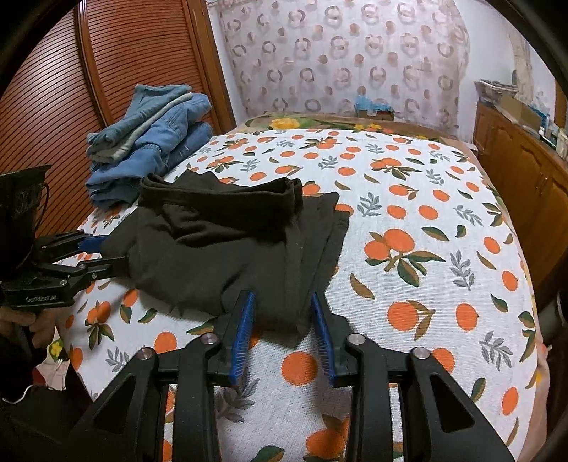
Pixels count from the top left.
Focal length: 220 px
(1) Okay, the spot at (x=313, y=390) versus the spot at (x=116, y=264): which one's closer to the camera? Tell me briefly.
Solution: The spot at (x=313, y=390), I think.
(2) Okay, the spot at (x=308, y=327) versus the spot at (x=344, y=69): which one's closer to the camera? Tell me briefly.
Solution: The spot at (x=308, y=327), I think.
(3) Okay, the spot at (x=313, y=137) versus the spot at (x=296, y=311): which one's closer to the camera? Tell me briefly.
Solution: The spot at (x=296, y=311), I think.
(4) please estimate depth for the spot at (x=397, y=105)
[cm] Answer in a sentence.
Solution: That's 146.3cm.
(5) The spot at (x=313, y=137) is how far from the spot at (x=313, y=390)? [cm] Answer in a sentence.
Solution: I get 34.4cm.
